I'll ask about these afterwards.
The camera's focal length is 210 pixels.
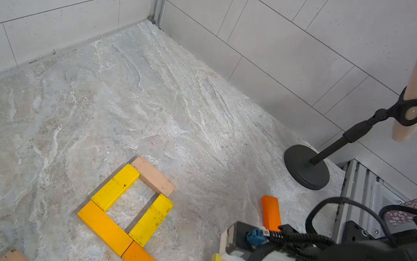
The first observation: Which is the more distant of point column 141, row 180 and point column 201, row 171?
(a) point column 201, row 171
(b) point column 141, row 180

(a)

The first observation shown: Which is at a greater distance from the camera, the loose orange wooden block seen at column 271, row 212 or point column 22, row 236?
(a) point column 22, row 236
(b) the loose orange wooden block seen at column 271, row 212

(b)

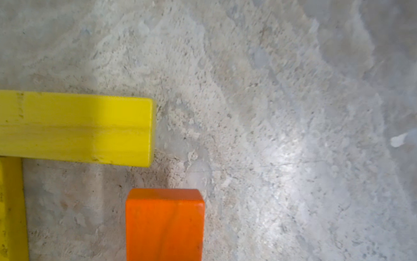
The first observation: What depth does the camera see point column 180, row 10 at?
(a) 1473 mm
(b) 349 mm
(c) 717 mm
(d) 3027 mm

(c)

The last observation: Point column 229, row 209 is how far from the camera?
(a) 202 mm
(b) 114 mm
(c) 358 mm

(b)

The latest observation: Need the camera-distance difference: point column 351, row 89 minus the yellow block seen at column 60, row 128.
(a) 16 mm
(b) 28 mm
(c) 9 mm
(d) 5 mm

(b)

